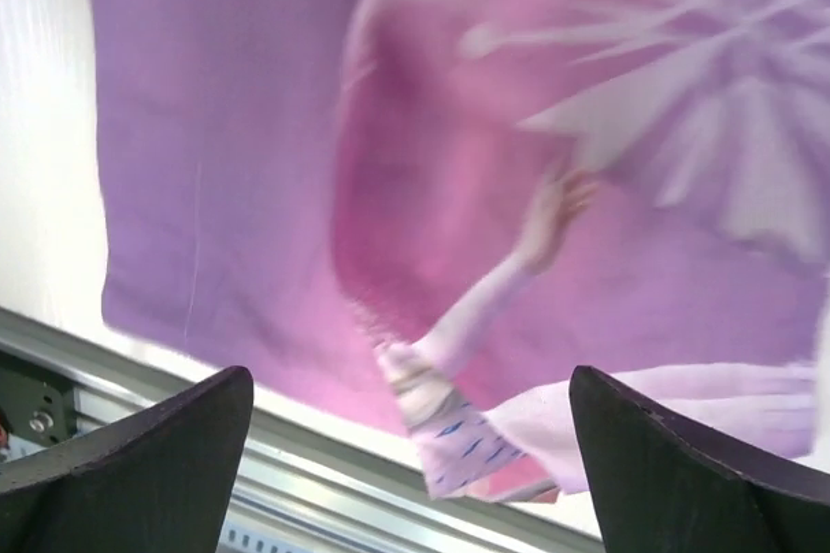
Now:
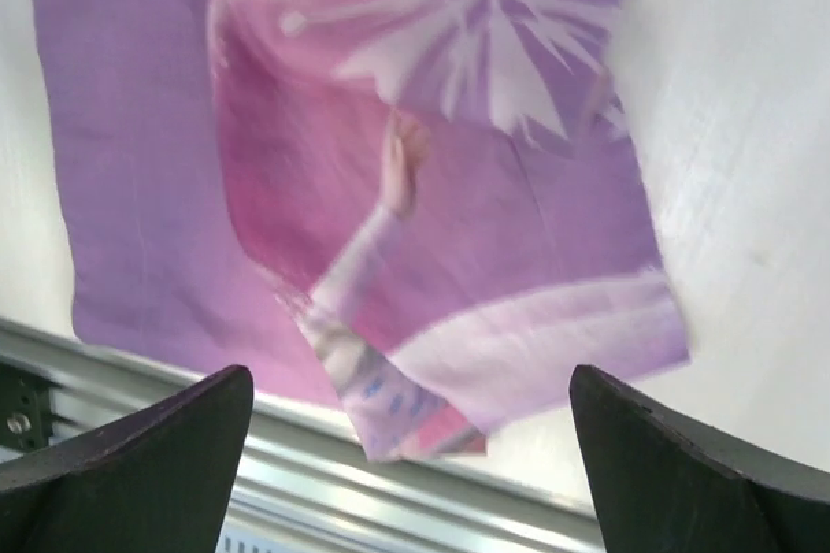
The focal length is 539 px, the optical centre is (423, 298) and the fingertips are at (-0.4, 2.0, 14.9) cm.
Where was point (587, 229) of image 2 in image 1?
[743, 315]
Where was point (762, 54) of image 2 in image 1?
out of view
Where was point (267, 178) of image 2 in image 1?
[386, 211]
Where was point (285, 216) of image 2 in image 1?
[397, 252]
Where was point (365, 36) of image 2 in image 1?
[571, 74]
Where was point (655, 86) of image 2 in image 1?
out of view
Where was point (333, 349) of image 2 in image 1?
[414, 387]
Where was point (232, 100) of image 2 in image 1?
[364, 120]
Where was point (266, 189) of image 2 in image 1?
[381, 223]
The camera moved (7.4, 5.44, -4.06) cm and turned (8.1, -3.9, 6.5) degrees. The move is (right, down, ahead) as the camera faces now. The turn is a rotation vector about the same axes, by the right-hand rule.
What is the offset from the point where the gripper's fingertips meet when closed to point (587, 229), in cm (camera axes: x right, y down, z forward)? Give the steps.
Match in image 1: (743, 315)
Lens distortion: small
With the camera's turn undone = (743, 315) rotated by (-8.1, 3.9, -6.5) degrees = (803, 354)
Parallax in x = 803 − 587 = 216 px
Pixels from centre = 803 − 423 = 380 px
Depth = (focal length × move right − pixels from centre × move ahead) ÷ parallax = (539 × 7.4 − 380 × (-4.06)) ÷ 216 = (3988.6 − (-1542.8)) ÷ 216 = 5531.4 ÷ 216 = 25.6 cm
Right of the camera = (x − centre x) × depth ÷ focal length = (587 − 423) × 25.6 ÷ 539 = 7.8 cm
Down from the camera = (y − centre y) × depth ÷ focal length = (229 − 298) × 25.6 ÷ 539 = -3.3 cm
From the fingertips = (right, down, depth) − fingertips = (7.8, -3.3, 25.6) − (-0.4, 2.0, 14.9) = (8.2, -5.3, 10.7) cm
Is that point where the fingertips would close? no
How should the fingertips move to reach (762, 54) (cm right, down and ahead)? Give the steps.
Match in image 1: out of view, so can't triangulate
Depth ≈ 20.8 cm
Right of the camera ≈ 13.3 cm
Down from the camera ≈ -9.6 cm
From the fingertips = (right, down, depth) − fingertips = (13.3, -9.6, 20.8) − (-0.4, 2.0, 14.9) = (13.7, -11.6, 5.9) cm
Is that point where the fingertips would close? no
